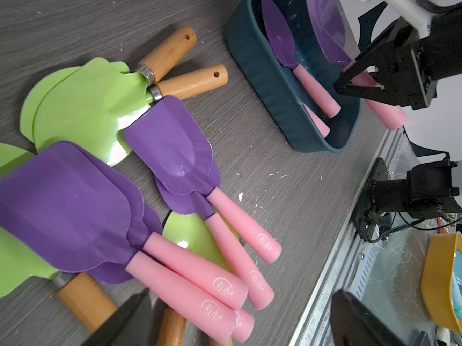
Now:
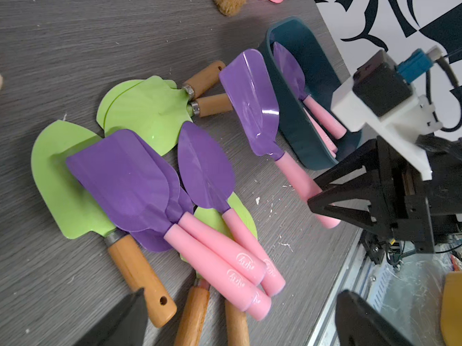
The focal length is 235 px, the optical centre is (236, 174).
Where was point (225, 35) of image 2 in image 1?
out of view
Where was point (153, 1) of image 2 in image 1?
out of view
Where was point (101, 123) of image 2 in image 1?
[28, 134]
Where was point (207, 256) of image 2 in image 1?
[177, 287]
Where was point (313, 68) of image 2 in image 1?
[306, 26]
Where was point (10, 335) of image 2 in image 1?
out of view
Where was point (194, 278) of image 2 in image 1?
hidden
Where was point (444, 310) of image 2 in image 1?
[426, 272]
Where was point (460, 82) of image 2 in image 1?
out of view
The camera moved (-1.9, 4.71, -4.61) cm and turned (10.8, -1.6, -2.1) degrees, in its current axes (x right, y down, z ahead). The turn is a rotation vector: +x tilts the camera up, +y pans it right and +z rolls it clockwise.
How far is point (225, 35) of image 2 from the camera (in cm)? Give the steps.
Same point in image 1: out of view, so can't triangulate
Depth by eye ≈ 38.0 cm
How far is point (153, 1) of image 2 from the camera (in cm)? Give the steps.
Same point in image 1: out of view, so can't triangulate
Depth by eye ≈ 31.1 cm
